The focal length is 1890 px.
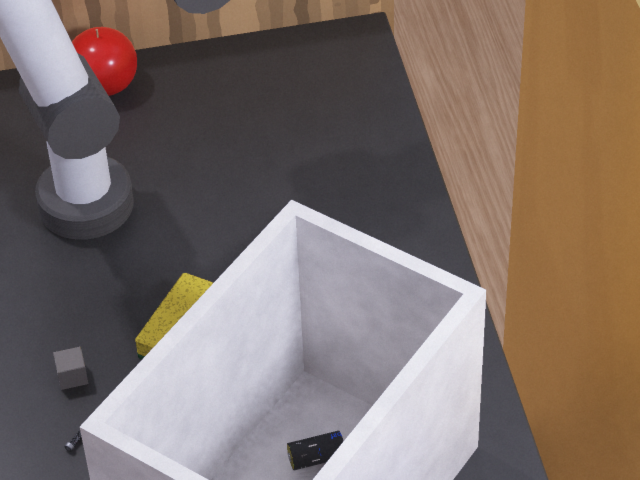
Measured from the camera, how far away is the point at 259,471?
1.746 metres

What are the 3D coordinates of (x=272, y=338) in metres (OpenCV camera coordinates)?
(-0.043, 0.090, 1.731)

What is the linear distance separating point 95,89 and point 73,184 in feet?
0.397

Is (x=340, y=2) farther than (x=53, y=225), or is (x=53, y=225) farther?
(x=340, y=2)

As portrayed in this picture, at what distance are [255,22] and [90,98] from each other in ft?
1.249

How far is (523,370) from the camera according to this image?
8.554 feet

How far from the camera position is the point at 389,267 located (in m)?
1.636

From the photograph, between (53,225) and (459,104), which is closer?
(53,225)

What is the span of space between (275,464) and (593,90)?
1.853 ft

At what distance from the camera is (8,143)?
2059 mm

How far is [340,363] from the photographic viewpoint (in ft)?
5.838

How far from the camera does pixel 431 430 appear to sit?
1.626m

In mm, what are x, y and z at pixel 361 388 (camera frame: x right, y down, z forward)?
(39, 140, 1786)

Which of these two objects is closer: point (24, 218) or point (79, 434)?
point (79, 434)

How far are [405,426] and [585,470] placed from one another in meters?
0.830

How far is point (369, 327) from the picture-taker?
1.713m

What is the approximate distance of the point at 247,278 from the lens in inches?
64.38
